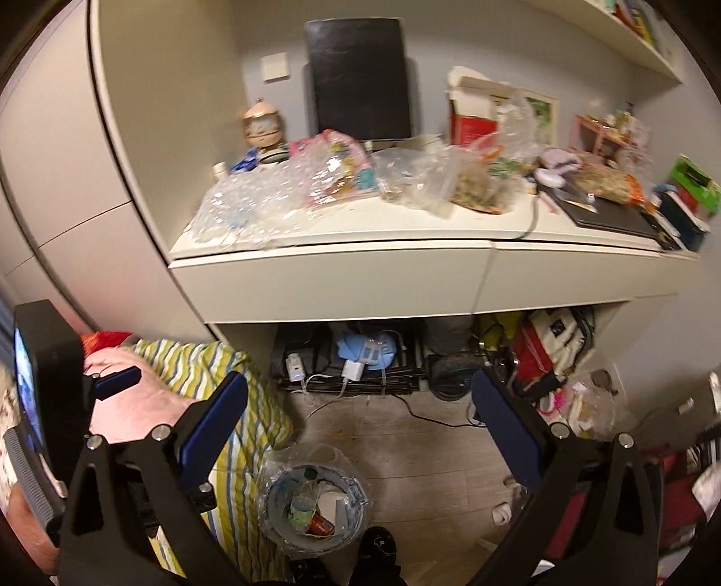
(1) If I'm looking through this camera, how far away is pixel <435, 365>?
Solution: 84.2 cm.
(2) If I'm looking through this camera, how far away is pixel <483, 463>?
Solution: 79.4 cm.
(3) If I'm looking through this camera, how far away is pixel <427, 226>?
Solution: 41.4 cm.
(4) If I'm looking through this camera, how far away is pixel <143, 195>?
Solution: 34.2 cm.
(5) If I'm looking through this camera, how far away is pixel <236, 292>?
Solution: 48.0 cm.
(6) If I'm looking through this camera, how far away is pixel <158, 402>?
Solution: 46.5 cm.
